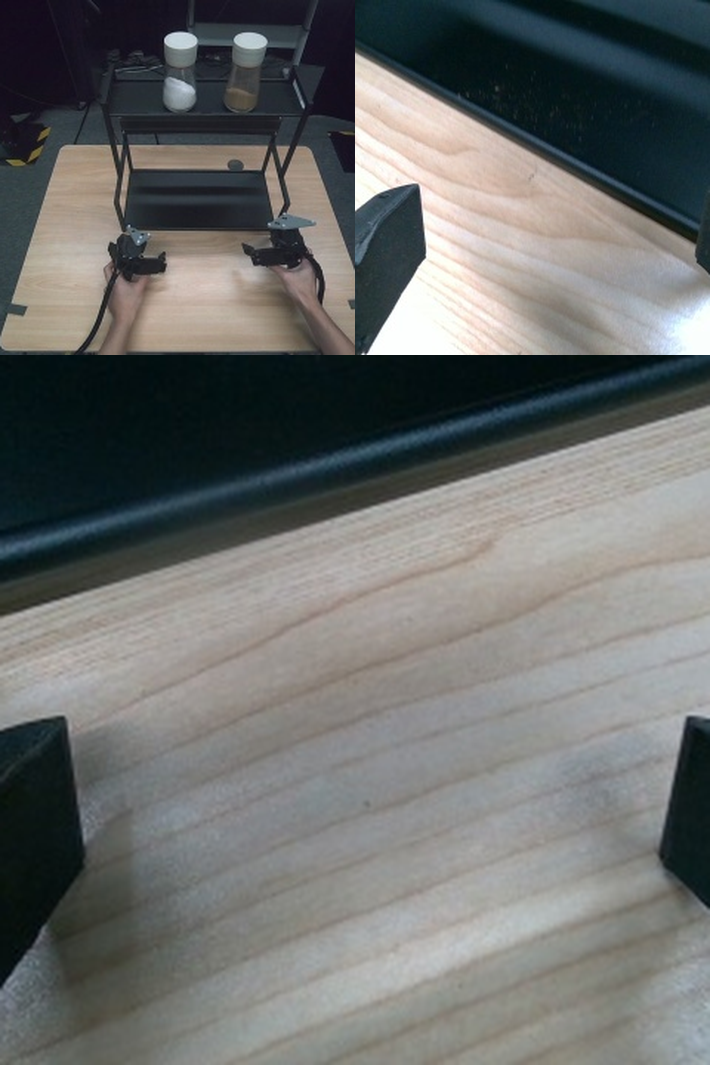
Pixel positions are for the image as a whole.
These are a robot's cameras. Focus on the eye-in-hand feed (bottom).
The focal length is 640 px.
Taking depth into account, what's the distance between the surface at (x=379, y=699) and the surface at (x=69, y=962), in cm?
8.3 centimetres
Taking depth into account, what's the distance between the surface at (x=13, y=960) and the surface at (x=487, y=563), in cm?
13.4 centimetres
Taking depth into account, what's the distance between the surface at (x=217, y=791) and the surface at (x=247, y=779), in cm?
0.7 centimetres
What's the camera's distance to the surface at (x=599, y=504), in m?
0.176 metres
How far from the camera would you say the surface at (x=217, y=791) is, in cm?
13.4 centimetres
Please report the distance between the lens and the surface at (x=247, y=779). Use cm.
13.5 centimetres
